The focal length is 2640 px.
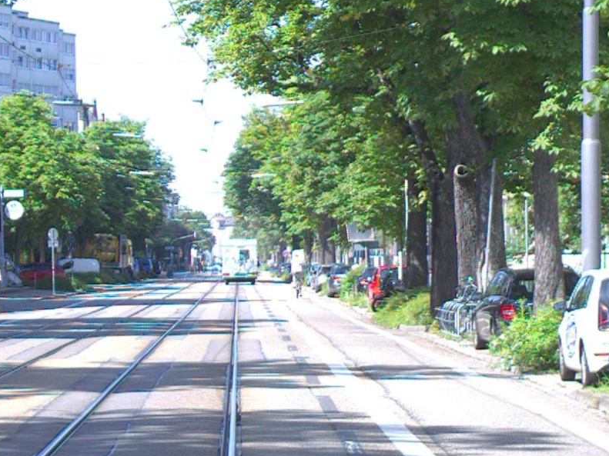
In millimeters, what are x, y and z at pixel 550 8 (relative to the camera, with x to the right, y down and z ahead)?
(3652, -3231, 39263)

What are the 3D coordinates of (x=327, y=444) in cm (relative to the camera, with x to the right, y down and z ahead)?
(19, 177, 2162)

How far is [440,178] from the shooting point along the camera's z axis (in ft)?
240

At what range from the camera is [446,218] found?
73.2 meters

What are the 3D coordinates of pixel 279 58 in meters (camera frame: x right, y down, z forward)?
(-0.61, -4.15, 64.95)

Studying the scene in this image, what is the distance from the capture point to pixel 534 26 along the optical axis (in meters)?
39.1

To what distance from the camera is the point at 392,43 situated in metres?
60.7

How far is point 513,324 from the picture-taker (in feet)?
147

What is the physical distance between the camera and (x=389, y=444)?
22.0 meters

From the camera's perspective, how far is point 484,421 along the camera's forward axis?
25.2 m

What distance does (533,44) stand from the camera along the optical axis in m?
39.0

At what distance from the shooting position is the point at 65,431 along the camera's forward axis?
76.7 feet
